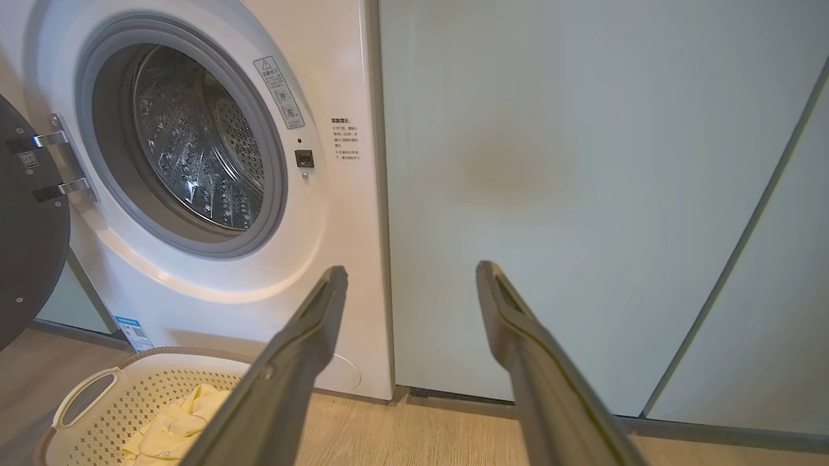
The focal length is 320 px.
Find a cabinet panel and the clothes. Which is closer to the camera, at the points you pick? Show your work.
Cabinet panel: pixel (550, 195), depth ≈ 35.4 cm
Clothes: pixel (175, 421), depth ≈ 46.2 cm
Compare the depths: 35.4 < 46.2
Answer: cabinet panel
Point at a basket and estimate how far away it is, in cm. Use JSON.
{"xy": [97, 389], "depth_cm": 47.7}
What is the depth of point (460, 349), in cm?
49.2
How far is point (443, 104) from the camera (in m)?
0.326
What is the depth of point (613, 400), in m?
0.494
